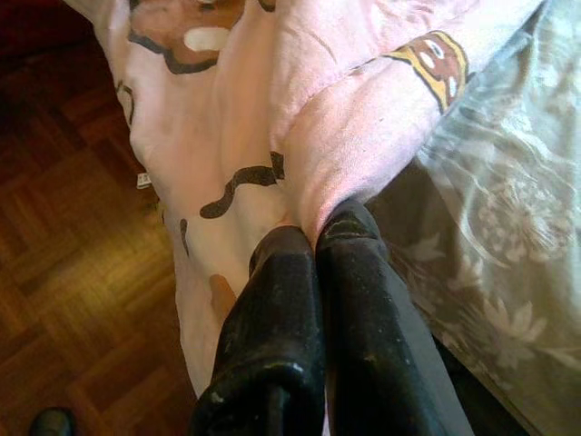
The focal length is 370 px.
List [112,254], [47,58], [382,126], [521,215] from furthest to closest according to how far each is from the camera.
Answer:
[47,58] → [112,254] → [521,215] → [382,126]

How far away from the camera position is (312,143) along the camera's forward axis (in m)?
0.092

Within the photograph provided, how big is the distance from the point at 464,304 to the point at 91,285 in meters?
0.656

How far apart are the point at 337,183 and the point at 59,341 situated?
0.761m

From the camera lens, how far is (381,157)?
91 millimetres

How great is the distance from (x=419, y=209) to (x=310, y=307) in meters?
0.358

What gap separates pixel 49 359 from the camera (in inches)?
25.87

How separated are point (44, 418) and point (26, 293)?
224 millimetres

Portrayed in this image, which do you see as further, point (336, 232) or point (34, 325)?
point (34, 325)

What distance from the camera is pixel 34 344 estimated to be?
0.663m

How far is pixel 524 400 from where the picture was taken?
1.386ft

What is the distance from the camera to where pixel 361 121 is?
95 millimetres

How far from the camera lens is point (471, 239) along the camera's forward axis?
0.374 metres

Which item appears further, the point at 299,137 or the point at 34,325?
the point at 34,325

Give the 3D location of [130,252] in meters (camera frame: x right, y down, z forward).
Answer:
(-0.320, 0.073, 0.748)

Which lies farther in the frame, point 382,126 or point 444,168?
point 444,168

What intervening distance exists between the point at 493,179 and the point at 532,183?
0.042 m

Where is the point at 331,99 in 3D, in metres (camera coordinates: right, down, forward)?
(0.013, -0.033, 0.101)

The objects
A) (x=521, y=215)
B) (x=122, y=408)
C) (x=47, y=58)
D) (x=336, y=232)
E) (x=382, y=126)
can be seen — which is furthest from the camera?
(x=47, y=58)

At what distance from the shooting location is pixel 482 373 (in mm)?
451

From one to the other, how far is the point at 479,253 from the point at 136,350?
0.602 m

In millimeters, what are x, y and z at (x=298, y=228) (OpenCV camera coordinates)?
(3, 3, 78)

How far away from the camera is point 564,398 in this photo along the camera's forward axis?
384 mm
